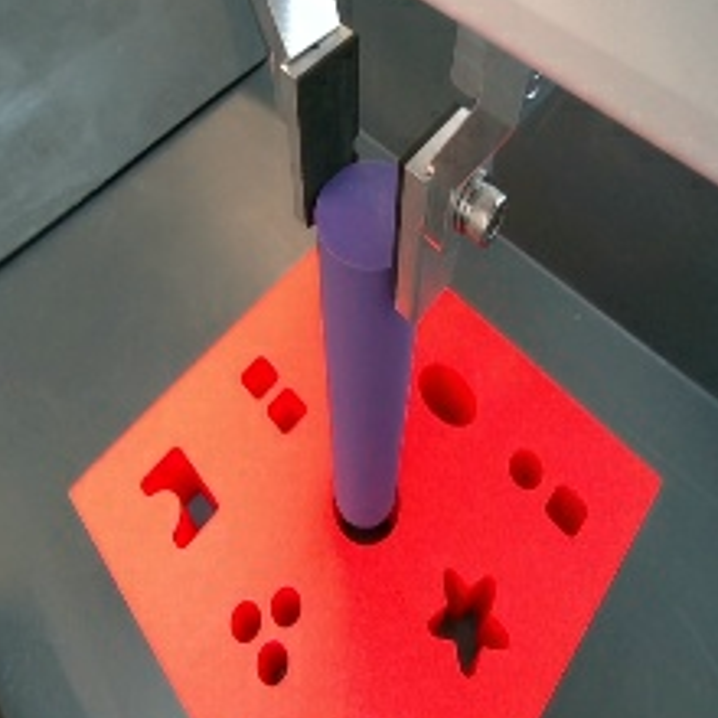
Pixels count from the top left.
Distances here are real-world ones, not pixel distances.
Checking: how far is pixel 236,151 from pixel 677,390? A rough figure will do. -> approx 39 cm
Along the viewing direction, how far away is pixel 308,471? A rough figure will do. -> I'd estimate 28 cm.
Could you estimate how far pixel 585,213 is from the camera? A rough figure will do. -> Approximately 36 cm.
